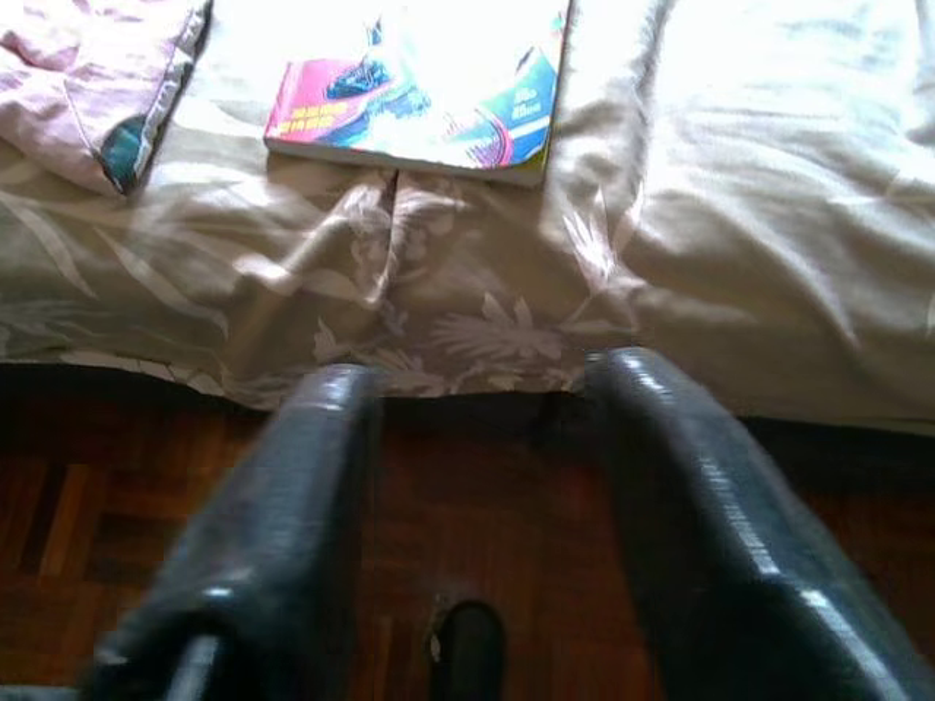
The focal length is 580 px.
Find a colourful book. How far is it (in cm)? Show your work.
Location: (417, 91)
Endpoints: (295, 61), (555, 94)
Apparent size = sqrt((555 - 295)^2 + (94 - 61)^2) = 262 px
Real size: about 12.2 cm
Distance = focal length * real size / apparent size = 580 * 12.2 / 262 = 27.0 cm
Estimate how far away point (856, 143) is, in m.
0.266
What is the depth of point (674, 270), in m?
0.278
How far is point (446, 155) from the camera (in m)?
0.257
